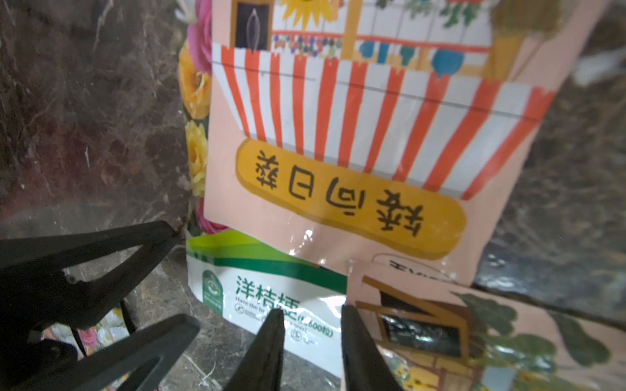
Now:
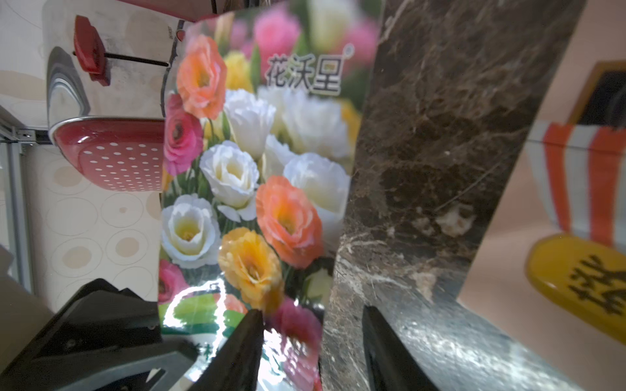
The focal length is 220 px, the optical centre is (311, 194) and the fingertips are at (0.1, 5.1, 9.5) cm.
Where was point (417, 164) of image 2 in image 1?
[165, 126]
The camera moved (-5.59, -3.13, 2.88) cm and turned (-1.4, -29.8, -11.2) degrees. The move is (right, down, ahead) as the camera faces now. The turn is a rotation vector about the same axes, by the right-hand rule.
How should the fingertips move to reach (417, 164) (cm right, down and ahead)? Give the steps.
Match in image 1: (165, 126)
Lens distortion: small
Corrected for the turn = (165, 126) rotated by (1.4, 29.8, 11.2) degrees = (309, 118)
Parallax in x = 309 - 417 = -108 px
Pixels from centre = 309 - 311 = -2 px
Depth = (focal length · move right - pixels from centre · move ahead) / parallax = (220 · (-5.59) - (-2) · 2.88) / (-108) = (-1229.8 - (-5.76)) / (-108) = -1224.04 / (-108) = 11.3 cm
Right of the camera ≈ 5.5 cm
Down from the camera ≈ -1.4 cm
Offset = (right, down, depth) - fingertips = (5.5, -1.4, 11.3) - (0.1, 5.1, 9.5) = (5.4, -6.5, 1.8) cm
Between the fingers? no
